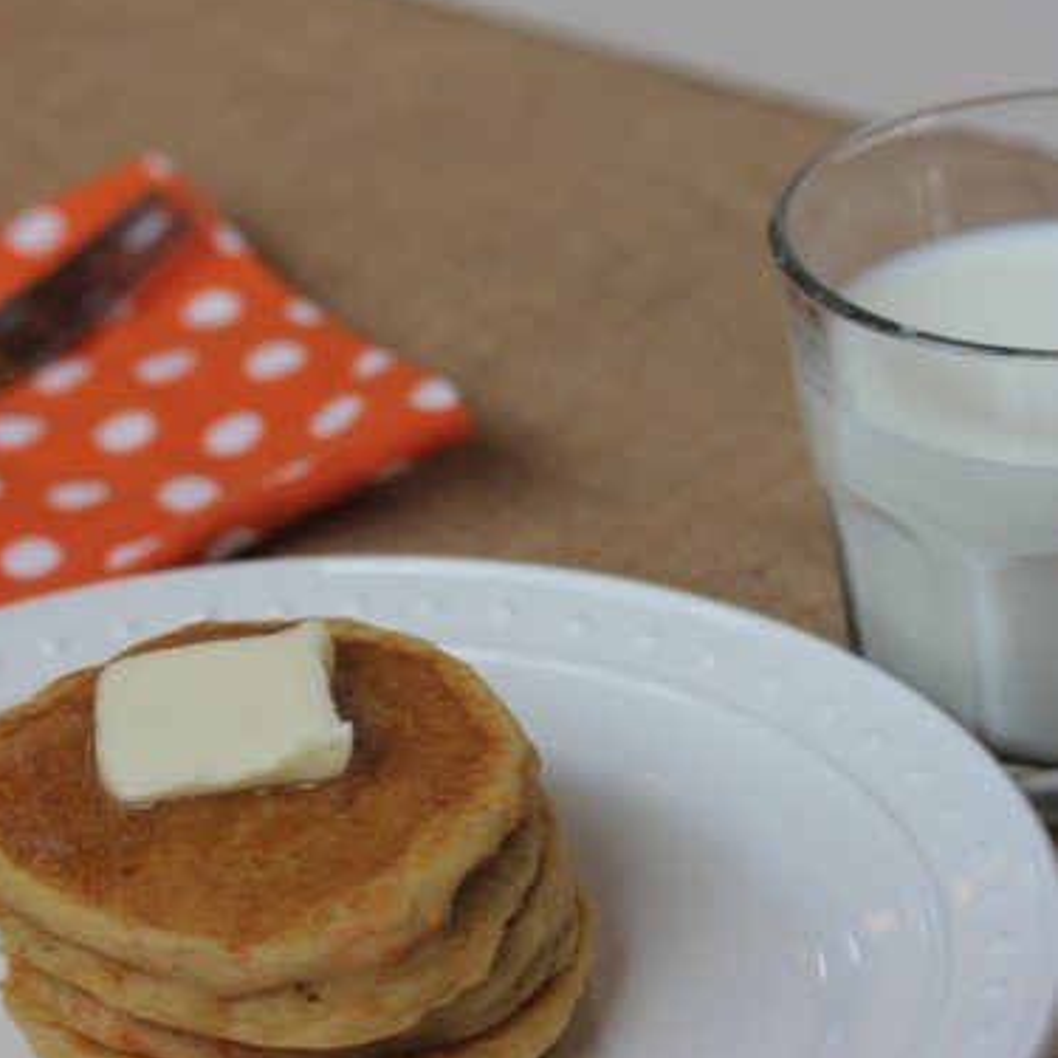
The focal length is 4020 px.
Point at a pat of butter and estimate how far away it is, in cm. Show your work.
Pixel: (221, 715)
Opposite edges: (97, 734), (331, 698)
Apparent size = sqrt((331 - 97)**2 + (734 - 698)**2) = 237 px
Real size ~ 3.8 cm
Depth = focal length * real size / apparent size = 4020 * 3.8 / 237 = 64.5 cm
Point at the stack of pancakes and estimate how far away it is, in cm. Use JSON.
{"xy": [286, 921], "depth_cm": 61.6}
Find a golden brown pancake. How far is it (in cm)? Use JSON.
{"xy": [252, 842], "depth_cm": 63.0}
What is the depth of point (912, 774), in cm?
70.0
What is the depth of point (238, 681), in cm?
65.6
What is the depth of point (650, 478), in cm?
88.4
